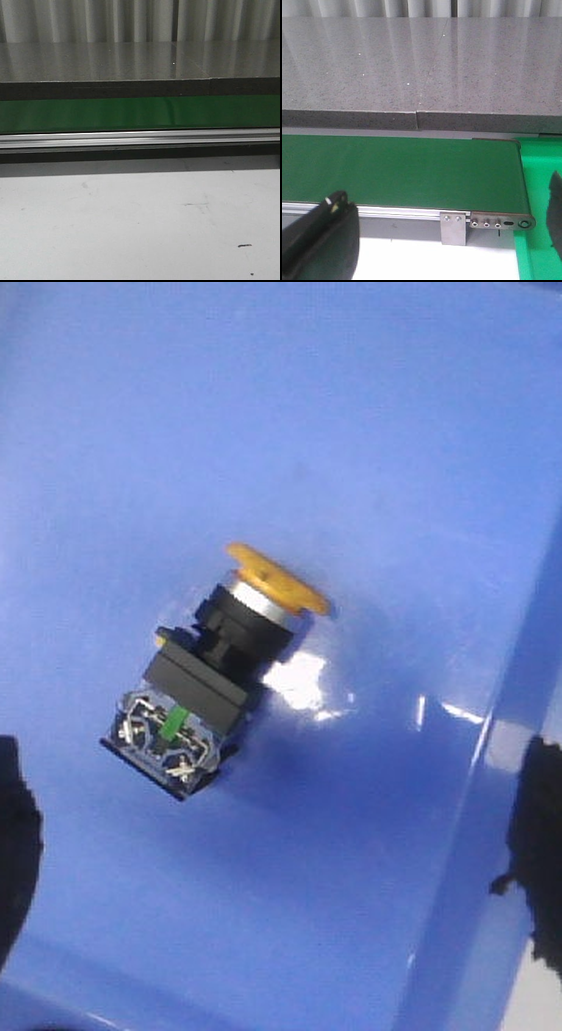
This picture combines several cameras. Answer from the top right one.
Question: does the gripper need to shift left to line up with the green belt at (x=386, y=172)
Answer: yes

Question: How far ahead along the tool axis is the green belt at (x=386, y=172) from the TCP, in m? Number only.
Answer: 0.294

